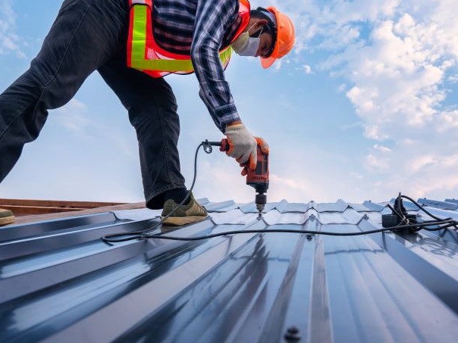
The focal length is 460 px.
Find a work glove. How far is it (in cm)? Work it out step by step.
Position in the image: (243, 145)
Edge pixels: (230, 125), (255, 167)
Size in the image = √((255 - 230)² + (167 - 125)²) = 49 px
Real size ≈ 17.7 cm
Depth = focal length · real size / size in the image = 460 · 17.7 / 49 = 166.2 cm
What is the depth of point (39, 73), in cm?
141.4
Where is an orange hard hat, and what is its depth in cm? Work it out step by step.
Position in the image: (280, 38)
Edge pixels: (268, 67), (284, 14)
Size in the image = √((284 - 268)² + (67 - 14)²) = 55 px
Real size ≈ 23.9 cm
Depth = focal length · real size / size in the image = 460 · 23.9 / 55 = 199.9 cm
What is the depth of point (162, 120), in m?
1.777
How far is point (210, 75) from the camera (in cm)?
150.8
